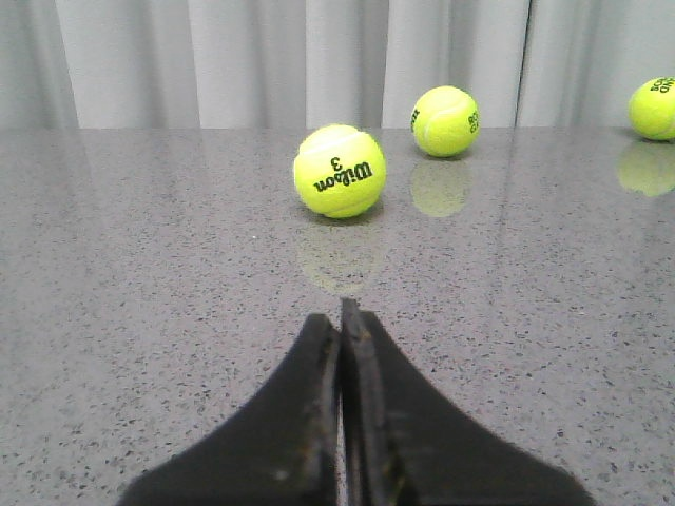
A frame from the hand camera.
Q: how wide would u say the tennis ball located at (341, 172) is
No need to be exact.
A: Roughly 7 centimeters.
